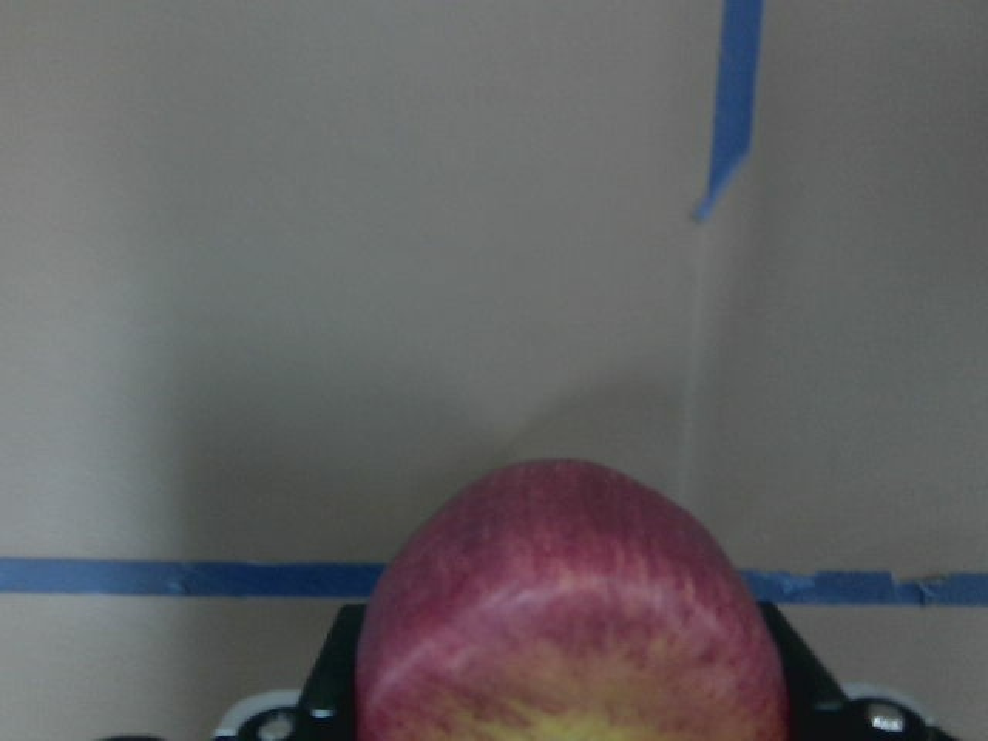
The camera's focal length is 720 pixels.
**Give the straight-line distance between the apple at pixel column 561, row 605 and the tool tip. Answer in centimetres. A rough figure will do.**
5

